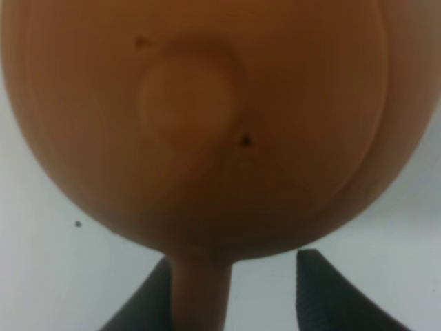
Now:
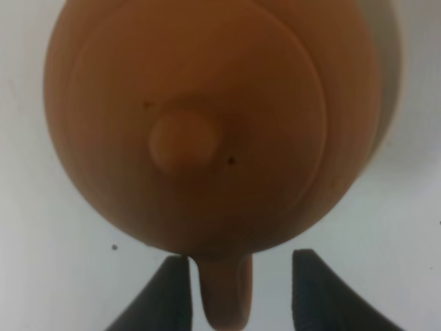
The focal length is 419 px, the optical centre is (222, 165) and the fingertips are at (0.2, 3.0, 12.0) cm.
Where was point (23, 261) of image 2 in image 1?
out of view
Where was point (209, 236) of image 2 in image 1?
[201, 234]
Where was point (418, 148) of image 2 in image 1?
out of view
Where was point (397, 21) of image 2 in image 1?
out of view
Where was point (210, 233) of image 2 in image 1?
[202, 230]
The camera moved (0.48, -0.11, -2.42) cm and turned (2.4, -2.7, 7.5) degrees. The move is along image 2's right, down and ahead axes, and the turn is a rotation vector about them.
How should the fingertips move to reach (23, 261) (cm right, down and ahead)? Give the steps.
In image 1: out of view, so can't triangulate
Estimated depth ≈ 19.9 cm
Right of the camera ≈ -9.3 cm
Down from the camera ≈ 4.5 cm
From the fingertips = (right, down, depth) - fingertips = (-9.3, 4.5, 19.9) - (0.2, 3.0, 12.0) = (-9.5, 1.5, 7.9) cm
Between the fingers? no
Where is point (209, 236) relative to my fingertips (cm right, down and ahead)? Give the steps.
In image 1: (201, 234)
Lens distortion: small
With the camera's turn undone = (201, 234) rotated by (-2.4, 2.7, -7.5) degrees = (231, 253)
Parallax in x = 231 - 209 = 22 px
Pixels from centre = 231 - 222 = 9 px
Depth = (focal length * move right - pixels from centre * move ahead) / parallax = (419 * 0.48 - 9 * (-2.42)) / 22 = (201.12 - (-21.78)) / 22 = 222.9 / 22 = 10.1 cm
Right of the camera = (x - centre x) * depth / focal length = (209 - 222) * 10.1 / 419 = -0.3 cm
Down from the camera = (y - centre y) * depth / focal length = (236 - 165) * 10.1 / 419 = 1.7 cm
From the fingertips = (right, down, depth) - fingertips = (-0.3, 1.7, 10.1) - (0.2, 3.0, 12.0) = (-0.5, -1.3, -1.9) cm
Between the fingers? no
